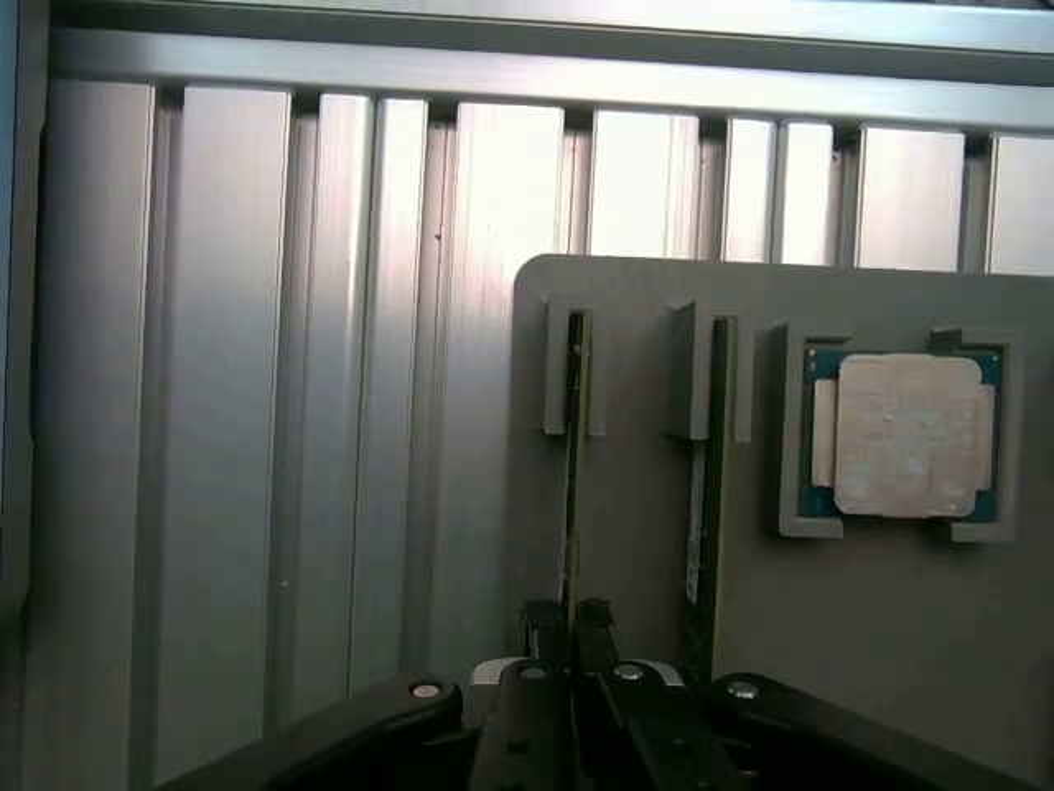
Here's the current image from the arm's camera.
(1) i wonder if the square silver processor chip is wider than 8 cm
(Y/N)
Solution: N
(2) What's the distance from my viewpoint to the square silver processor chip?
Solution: 17.0 cm
